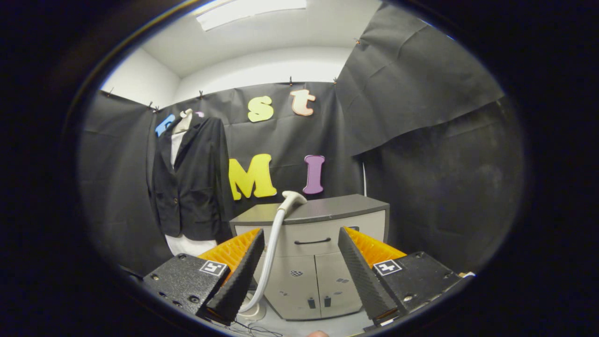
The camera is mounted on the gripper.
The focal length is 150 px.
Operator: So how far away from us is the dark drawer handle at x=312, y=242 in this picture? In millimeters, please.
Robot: 427 mm.
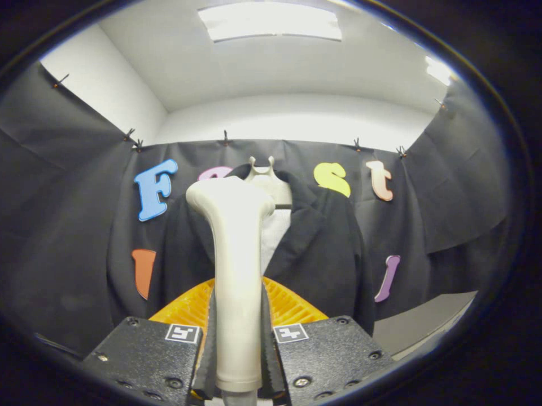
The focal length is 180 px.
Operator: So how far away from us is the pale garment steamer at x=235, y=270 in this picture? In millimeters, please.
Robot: 112 mm.
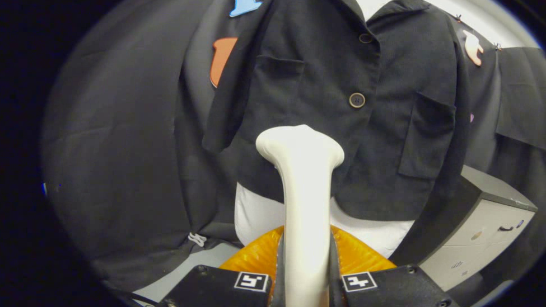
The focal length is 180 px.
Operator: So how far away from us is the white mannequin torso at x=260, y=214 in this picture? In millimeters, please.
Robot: 277 mm.
